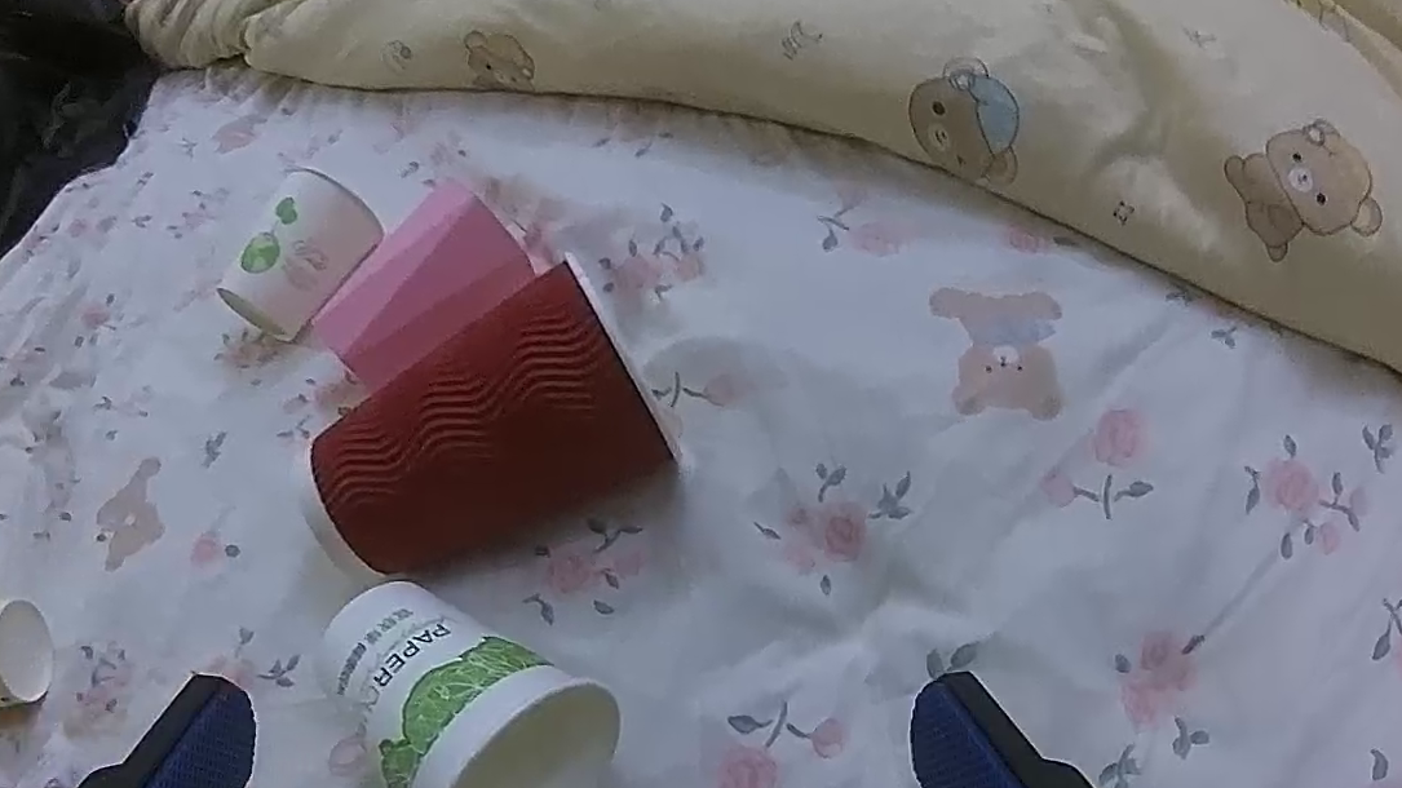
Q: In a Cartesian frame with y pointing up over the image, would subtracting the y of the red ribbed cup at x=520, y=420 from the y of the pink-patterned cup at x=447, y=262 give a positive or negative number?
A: positive
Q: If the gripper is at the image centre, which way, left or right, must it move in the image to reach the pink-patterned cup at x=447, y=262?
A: left
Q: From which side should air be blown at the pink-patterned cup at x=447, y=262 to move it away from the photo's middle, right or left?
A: right
